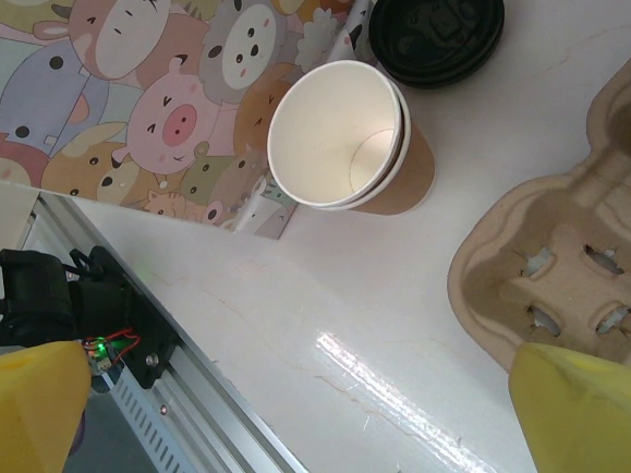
What lateral direction should the gripper take to approach the black lid?
Answer:
Right.
which way do i move the gripper sideways to line up with the cup?
Answer:
Right.
Toward the black lid in the image: is the cup moved up or down?
Answer:
Up.
